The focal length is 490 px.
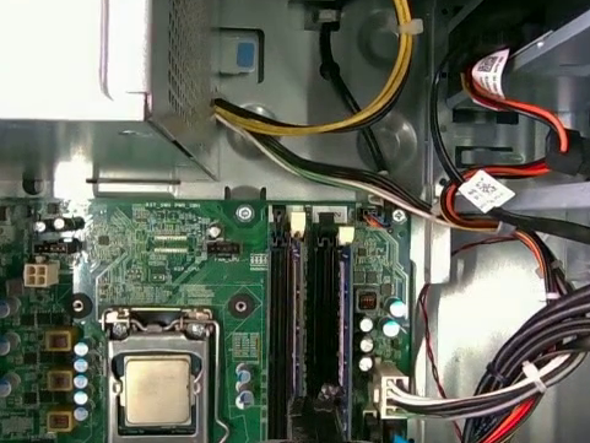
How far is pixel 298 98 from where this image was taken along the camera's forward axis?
24.0 cm

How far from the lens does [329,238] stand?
219 mm

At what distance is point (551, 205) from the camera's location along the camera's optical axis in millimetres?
143

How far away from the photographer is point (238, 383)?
0.743ft

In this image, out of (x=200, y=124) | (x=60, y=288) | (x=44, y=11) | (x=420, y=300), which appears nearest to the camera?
(x=44, y=11)

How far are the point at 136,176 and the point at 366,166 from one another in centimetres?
10.9

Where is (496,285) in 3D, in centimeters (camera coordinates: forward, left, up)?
(25.3, -10.4, -3.3)

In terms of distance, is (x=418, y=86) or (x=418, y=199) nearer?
(x=418, y=199)

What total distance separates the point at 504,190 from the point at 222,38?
0.152 m

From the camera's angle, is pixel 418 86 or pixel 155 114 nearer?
pixel 155 114

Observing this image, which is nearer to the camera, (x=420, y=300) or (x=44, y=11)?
(x=44, y=11)

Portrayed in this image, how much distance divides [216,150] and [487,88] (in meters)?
0.116

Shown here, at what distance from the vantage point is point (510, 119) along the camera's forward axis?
24.3cm

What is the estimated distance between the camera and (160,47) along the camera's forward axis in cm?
9.4

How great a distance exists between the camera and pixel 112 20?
0.084m

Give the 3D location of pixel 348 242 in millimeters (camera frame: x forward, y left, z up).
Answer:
(211, -23, -9)

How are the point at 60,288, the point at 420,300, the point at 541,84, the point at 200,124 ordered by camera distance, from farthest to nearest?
the point at 420,300 > the point at 60,288 > the point at 541,84 > the point at 200,124

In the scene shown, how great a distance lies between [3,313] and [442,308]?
21.0 cm

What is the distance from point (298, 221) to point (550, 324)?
106 millimetres

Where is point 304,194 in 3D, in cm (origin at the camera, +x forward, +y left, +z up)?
(23.8, -0.5, 1.3)

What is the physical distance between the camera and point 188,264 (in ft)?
0.739

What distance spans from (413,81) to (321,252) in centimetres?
9.9

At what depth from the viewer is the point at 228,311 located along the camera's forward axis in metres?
0.227
